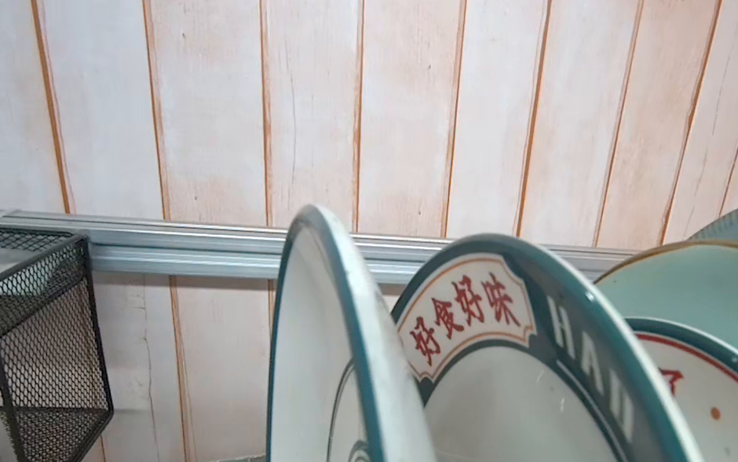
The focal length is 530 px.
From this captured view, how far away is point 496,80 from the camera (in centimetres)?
43.1

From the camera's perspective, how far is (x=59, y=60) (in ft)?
1.392

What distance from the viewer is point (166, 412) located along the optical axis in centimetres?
47.7

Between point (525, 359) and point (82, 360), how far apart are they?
0.378m

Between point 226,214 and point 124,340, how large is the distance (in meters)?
0.131

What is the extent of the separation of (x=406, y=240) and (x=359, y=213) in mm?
47

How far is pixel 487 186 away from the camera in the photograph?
446mm

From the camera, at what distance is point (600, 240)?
1.502 ft

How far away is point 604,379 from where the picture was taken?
0.288 ft

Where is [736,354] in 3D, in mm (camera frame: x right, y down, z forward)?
(98, 30, 125)

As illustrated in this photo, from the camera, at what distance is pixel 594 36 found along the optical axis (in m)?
0.424

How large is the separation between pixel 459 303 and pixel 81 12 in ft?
1.213

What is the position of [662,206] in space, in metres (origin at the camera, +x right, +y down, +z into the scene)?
(0.265, -0.022, 0.451)

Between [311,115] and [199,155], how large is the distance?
0.087 meters

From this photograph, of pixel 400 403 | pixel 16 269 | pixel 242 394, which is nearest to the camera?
pixel 400 403

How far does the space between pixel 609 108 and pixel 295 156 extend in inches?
10.16

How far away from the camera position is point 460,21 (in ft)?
1.386

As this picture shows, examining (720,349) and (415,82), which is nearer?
(720,349)

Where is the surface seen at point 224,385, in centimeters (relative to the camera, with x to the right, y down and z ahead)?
(-12.3, 12.8, 47.4)

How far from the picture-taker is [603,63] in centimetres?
42.8

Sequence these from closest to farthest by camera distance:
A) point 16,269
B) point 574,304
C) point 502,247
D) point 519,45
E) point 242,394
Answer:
point 574,304 → point 502,247 → point 16,269 → point 519,45 → point 242,394

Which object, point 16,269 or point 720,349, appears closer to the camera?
point 720,349

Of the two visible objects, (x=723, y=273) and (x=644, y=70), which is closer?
(x=723, y=273)
